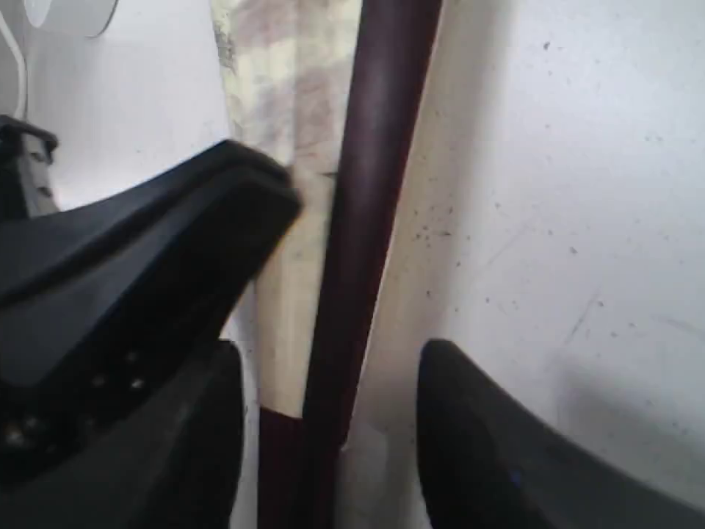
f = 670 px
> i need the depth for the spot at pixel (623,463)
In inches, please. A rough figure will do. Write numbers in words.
four inches
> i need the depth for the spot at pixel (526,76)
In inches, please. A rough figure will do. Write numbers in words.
five inches
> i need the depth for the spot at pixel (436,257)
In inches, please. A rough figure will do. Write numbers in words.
five inches
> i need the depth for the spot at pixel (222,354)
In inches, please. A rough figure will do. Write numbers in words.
four inches
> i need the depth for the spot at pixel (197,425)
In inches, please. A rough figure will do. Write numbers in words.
three inches
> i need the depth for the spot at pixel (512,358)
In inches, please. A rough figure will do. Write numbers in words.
five inches
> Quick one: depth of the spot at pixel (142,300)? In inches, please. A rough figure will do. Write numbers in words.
five inches
